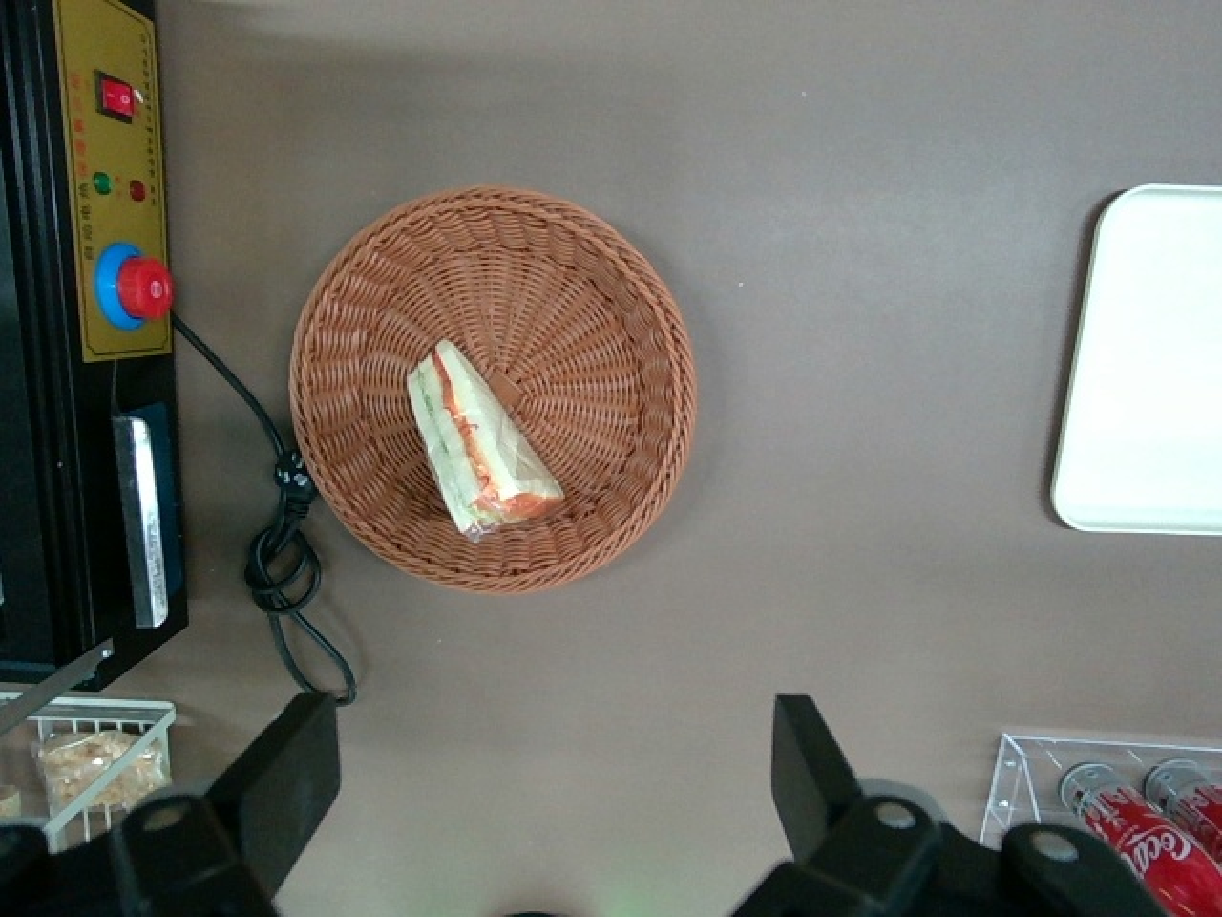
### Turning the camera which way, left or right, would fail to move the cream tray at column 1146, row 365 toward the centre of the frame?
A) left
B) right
A) left

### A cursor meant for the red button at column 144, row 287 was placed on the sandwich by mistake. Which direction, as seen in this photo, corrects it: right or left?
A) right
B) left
B) left

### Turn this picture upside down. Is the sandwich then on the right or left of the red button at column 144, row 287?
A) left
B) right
A) left

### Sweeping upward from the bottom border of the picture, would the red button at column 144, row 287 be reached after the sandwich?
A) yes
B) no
A) yes

